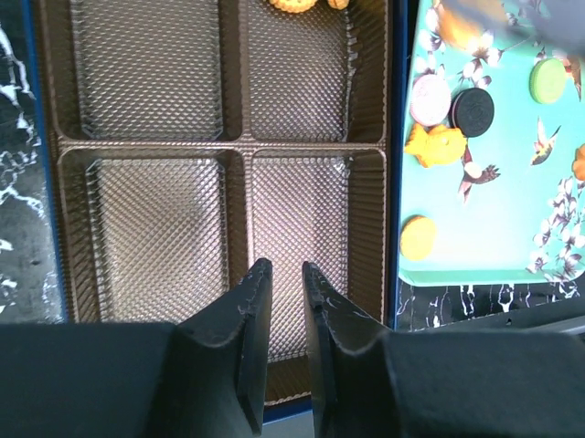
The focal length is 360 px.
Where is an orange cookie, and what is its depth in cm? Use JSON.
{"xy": [419, 232], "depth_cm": 33.9}
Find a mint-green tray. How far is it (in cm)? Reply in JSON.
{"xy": [515, 233], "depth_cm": 39.6}
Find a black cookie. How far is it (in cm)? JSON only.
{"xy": [472, 109], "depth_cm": 32.9}
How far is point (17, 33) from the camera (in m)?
0.22
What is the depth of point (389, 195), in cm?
25.4
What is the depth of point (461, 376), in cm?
3.1
